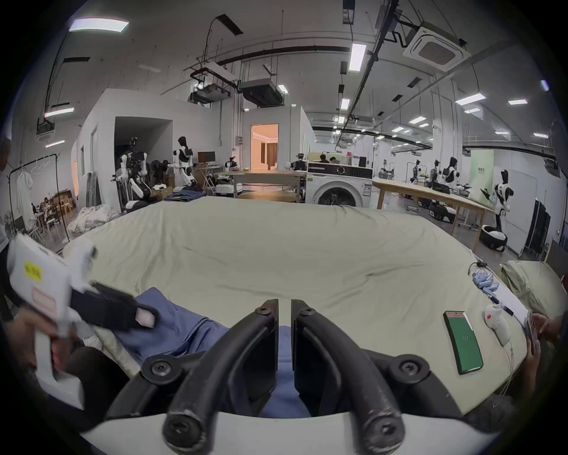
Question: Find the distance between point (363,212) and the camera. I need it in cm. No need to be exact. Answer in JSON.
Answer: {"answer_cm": 93}

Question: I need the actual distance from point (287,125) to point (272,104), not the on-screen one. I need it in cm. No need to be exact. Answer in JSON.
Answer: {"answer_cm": 106}

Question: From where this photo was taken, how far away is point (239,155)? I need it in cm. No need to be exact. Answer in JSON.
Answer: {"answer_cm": 615}

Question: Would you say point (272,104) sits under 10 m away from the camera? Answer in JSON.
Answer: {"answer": true}

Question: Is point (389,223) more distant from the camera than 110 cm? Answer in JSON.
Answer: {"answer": false}

